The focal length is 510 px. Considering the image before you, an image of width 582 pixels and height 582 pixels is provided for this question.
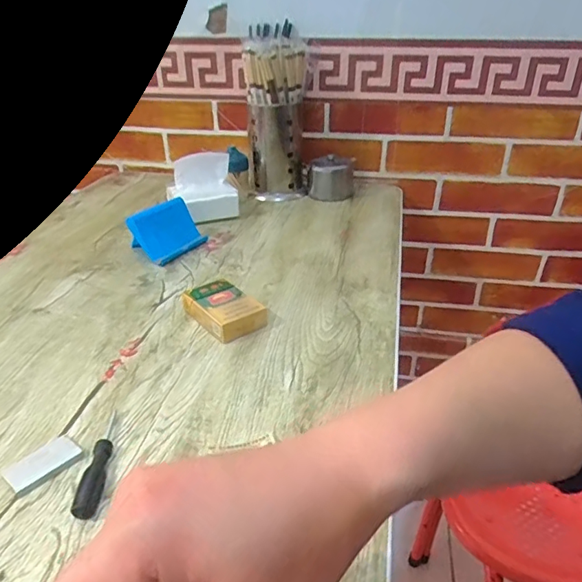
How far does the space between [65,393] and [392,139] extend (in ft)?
2.302

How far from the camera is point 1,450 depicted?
396 mm

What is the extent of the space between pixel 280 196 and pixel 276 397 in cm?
54.1

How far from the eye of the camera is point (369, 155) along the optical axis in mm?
951

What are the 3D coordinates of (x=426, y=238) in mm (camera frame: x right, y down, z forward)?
(276, -107, 1034)

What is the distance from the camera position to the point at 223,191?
2.652ft

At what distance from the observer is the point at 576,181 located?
0.925 m

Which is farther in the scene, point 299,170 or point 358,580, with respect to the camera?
point 299,170

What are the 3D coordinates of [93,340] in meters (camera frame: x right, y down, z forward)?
(-0.205, 0.051, 0.524)

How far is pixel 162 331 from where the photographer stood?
1.770ft

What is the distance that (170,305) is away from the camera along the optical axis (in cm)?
58.6

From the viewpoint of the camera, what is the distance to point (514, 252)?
102.6 cm

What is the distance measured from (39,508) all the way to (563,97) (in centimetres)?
92.0

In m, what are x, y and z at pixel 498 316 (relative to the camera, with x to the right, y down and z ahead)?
(0.459, 0.057, 1.120)

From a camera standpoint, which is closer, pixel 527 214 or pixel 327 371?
pixel 327 371

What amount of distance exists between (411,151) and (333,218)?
0.746ft

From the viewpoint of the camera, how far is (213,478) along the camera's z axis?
195 mm

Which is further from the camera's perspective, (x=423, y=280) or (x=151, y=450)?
(x=423, y=280)

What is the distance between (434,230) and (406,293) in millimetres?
164

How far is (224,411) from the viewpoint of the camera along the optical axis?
0.430 metres

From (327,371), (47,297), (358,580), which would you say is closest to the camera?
(358,580)

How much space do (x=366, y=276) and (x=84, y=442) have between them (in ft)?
1.220

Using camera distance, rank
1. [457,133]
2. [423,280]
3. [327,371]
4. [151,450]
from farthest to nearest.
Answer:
[423,280] → [457,133] → [327,371] → [151,450]
